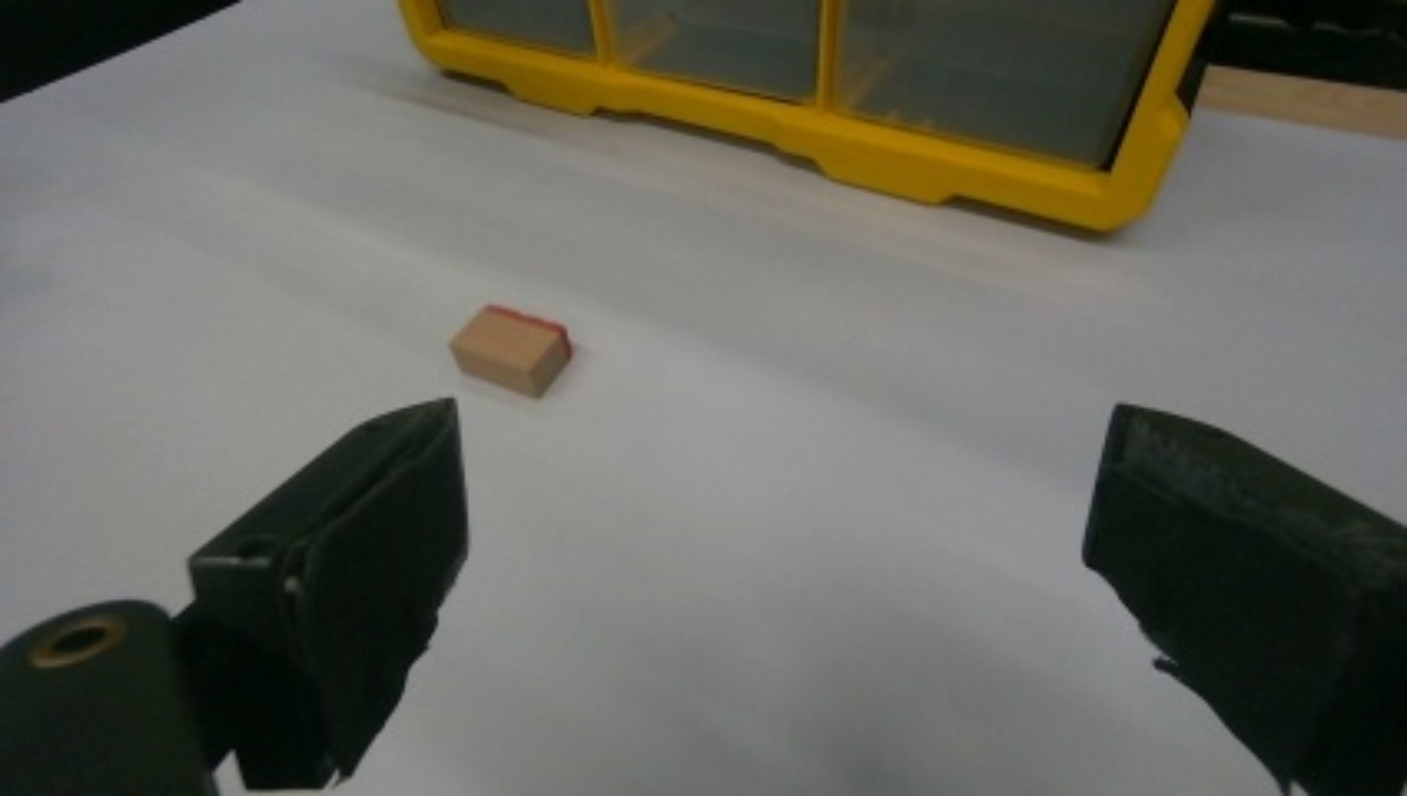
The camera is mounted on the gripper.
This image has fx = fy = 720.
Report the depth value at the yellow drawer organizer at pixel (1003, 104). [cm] 28
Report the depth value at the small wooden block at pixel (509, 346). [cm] 25
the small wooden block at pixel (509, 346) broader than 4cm no
